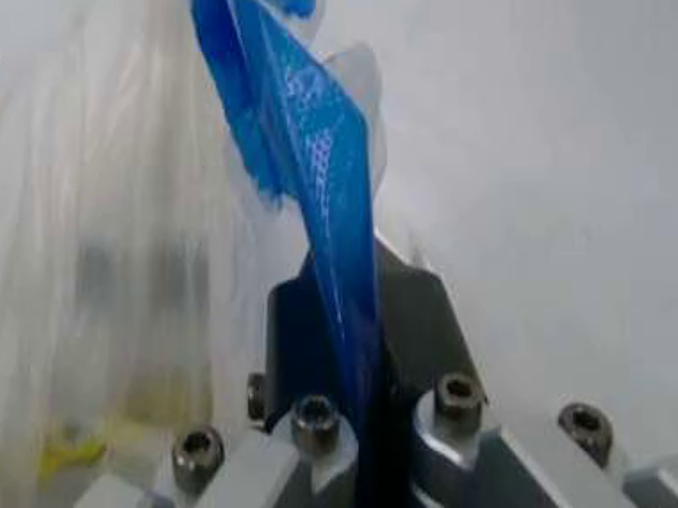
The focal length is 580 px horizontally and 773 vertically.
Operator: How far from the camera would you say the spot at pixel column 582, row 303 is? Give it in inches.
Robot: 13.6
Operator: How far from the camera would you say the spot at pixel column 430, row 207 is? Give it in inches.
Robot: 13.9
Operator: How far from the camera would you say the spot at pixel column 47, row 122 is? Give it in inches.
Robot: 16.0
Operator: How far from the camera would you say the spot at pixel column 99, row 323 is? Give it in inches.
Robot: 14.9
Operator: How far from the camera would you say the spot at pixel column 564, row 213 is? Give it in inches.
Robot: 13.3
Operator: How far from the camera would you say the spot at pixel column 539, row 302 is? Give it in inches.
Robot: 13.8
